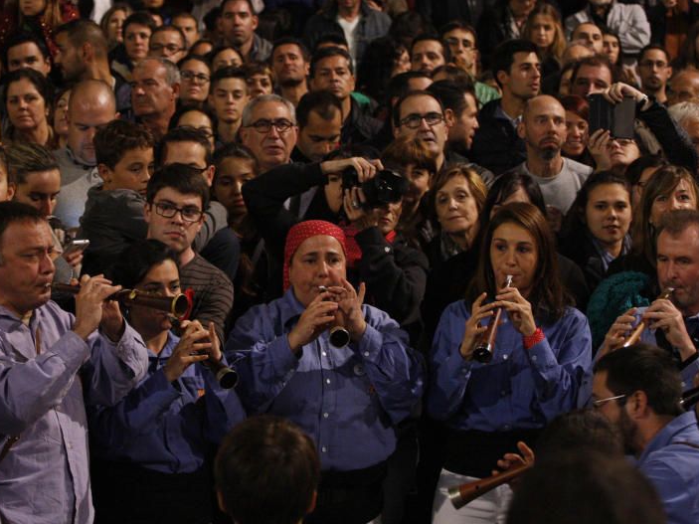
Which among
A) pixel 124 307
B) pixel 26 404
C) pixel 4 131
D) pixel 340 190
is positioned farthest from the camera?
pixel 4 131

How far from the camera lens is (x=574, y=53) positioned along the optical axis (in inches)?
756

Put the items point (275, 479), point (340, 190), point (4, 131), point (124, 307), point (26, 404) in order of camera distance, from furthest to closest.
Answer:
point (4, 131) → point (340, 190) → point (124, 307) → point (26, 404) → point (275, 479)

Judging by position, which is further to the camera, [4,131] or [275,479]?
[4,131]

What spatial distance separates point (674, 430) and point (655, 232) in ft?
11.2

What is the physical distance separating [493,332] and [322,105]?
4.69 m

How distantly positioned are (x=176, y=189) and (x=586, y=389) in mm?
1855

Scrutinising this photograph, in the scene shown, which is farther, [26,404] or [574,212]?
[574,212]

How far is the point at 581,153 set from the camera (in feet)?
53.6

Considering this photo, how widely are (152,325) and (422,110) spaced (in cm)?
450

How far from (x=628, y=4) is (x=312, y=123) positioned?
29.2 ft

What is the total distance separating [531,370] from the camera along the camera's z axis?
11.1 metres

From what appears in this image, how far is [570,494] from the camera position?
5.64 meters

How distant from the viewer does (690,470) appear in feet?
28.6

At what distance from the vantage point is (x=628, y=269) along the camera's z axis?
40.7 ft

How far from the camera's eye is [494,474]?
953cm

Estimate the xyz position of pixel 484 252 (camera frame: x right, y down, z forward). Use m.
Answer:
(0.55, -0.04, 11.69)

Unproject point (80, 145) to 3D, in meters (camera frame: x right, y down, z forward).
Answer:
(-1.35, -0.58, 14.32)

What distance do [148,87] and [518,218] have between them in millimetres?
4788

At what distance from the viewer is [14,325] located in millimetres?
9537

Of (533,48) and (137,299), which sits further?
(533,48)

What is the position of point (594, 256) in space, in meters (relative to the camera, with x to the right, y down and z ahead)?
(1.13, -0.03, 13.29)

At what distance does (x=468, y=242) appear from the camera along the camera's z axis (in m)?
13.0
